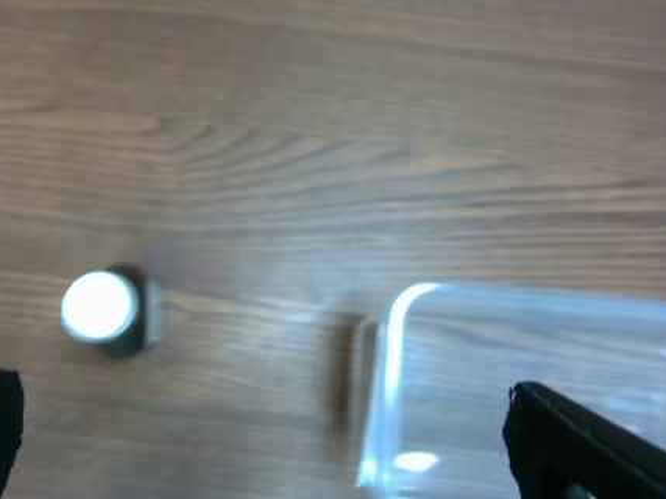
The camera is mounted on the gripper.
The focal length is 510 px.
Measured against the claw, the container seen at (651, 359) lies right.
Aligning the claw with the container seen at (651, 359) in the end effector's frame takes 271 millimeters to the right and 169 millimeters down.
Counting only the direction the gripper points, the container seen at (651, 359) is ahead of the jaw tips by 201 millimeters.
